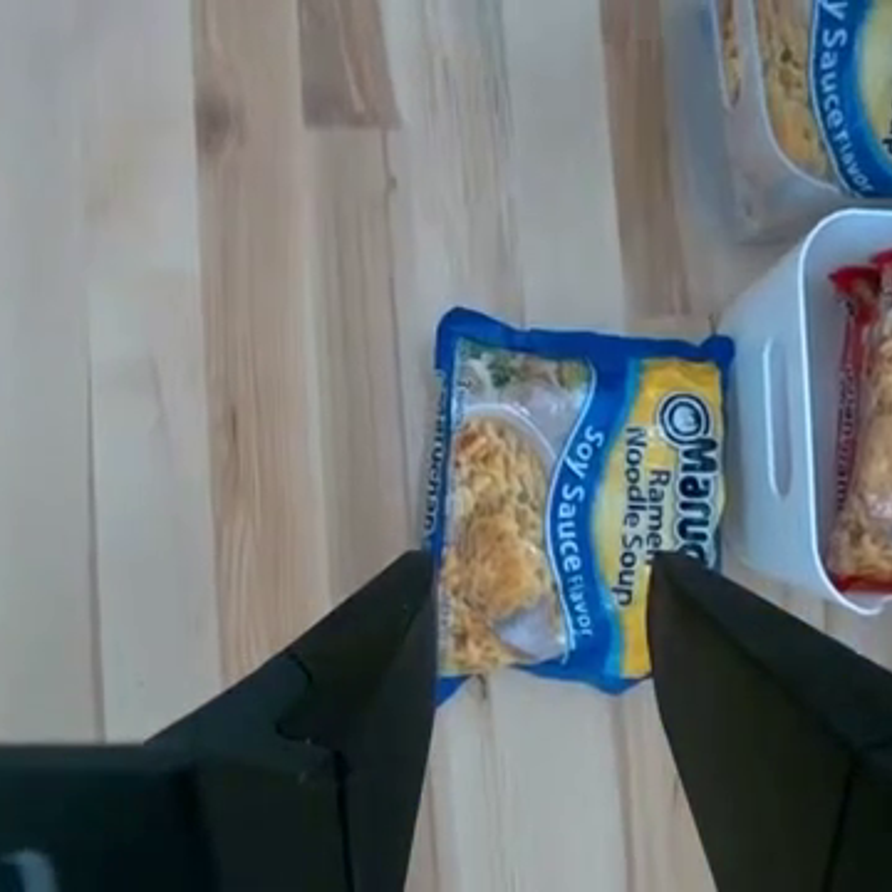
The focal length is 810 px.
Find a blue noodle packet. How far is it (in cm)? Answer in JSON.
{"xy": [573, 496], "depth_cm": 30.4}
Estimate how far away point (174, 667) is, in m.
0.310
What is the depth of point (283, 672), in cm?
7.0
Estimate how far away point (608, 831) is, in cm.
32.9
